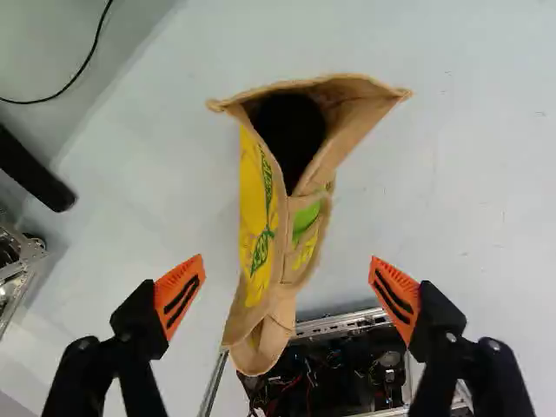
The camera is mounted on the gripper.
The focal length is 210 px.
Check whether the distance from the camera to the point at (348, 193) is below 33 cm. nope
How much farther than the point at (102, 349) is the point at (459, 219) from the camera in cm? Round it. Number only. 49
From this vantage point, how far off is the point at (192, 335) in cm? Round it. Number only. 69
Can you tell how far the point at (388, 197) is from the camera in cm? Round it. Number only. 56
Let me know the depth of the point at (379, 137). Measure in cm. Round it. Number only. 52
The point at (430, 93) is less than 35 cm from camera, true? nope
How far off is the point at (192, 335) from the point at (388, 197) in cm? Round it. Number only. 75
